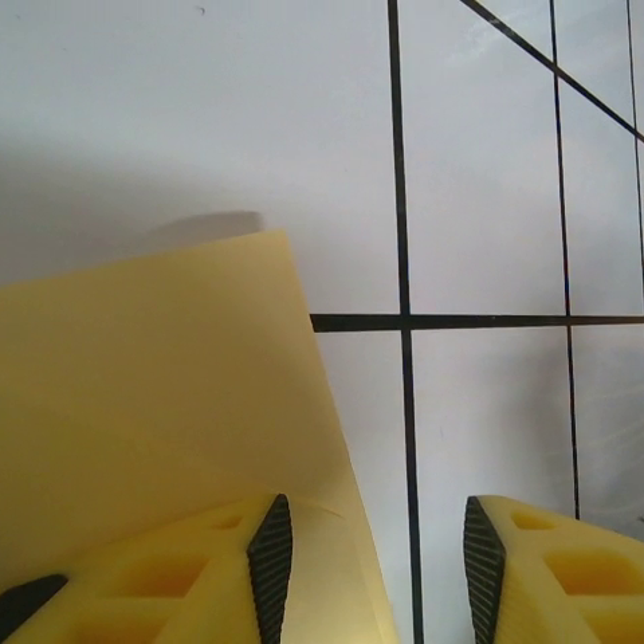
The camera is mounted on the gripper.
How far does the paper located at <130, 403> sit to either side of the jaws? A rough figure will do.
Roughly 0.04 metres to the left.

